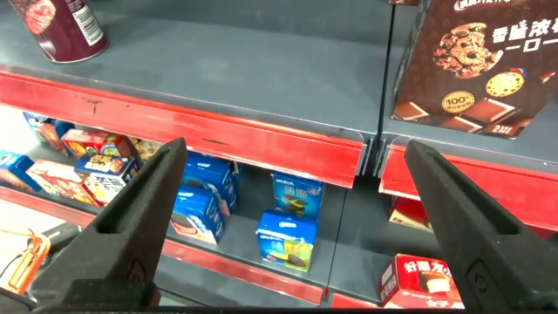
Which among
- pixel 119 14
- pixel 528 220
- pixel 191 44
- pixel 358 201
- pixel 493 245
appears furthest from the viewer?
pixel 358 201

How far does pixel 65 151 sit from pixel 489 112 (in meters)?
0.924

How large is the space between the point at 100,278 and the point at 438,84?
21.5 cm

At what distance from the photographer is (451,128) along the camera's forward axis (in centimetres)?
21.9

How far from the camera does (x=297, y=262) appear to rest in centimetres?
53.9

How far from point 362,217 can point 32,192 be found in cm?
82.0

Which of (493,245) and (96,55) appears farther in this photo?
(96,55)

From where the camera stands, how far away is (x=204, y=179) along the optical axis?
1.775ft

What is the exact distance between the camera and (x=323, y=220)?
2.058ft

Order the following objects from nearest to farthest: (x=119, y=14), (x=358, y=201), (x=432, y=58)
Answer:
(x=432, y=58), (x=119, y=14), (x=358, y=201)

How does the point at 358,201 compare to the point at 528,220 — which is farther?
the point at 358,201

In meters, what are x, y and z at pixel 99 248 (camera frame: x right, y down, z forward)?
(-0.044, 0.023, 0.070)

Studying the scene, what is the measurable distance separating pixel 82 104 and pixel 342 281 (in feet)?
1.672

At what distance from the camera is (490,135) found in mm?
212

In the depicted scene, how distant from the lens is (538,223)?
0.710 ft

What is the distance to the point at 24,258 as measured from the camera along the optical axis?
666mm

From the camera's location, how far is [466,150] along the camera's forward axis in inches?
8.19

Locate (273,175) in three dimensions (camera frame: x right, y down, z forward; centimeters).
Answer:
(-0.9, 3.7, 54.7)

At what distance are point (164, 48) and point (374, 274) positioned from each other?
527 mm

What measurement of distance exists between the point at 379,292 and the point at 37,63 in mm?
617

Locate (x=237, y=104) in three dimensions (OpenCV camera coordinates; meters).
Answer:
(-0.036, -0.047, 0.255)

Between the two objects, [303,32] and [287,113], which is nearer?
[287,113]

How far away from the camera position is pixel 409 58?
0.194 meters
